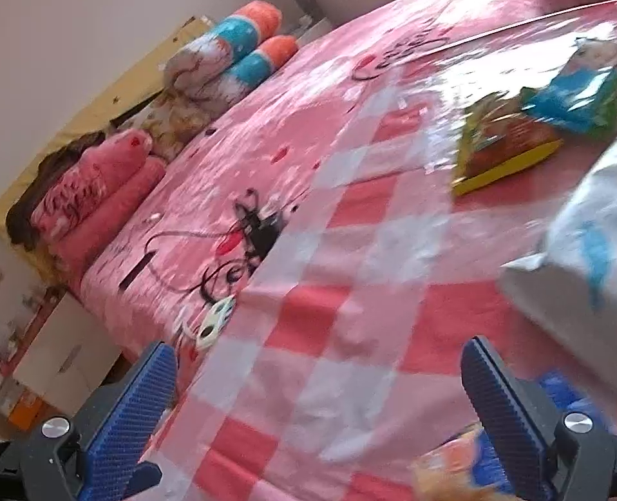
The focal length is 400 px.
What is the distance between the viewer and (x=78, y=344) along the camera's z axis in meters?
1.592

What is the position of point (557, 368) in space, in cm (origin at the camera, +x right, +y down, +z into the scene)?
(10.7, 5.2, 14.2)

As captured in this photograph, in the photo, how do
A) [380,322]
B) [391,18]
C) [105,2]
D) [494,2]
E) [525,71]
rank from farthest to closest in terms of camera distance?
[105,2], [391,18], [494,2], [525,71], [380,322]

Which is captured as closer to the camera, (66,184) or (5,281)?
(66,184)

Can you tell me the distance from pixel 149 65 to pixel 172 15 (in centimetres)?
47.7

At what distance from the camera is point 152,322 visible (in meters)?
0.708

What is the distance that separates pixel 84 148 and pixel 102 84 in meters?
0.703

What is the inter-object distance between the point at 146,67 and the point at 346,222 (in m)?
2.355

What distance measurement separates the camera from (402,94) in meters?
0.413

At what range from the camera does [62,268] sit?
1636mm

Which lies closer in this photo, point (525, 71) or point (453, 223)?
point (453, 223)

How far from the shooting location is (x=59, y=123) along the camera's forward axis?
6.144 ft

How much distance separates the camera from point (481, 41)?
0.380 metres

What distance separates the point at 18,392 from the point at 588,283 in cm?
209.9

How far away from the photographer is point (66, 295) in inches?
61.75

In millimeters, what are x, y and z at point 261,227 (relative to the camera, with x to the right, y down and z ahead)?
(-52, -25, 435)

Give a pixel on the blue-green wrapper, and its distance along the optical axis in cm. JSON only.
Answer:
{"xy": [587, 88], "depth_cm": 19.4}

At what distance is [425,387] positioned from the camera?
0.180 metres

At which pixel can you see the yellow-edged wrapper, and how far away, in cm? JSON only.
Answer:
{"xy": [503, 140], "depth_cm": 22.8}
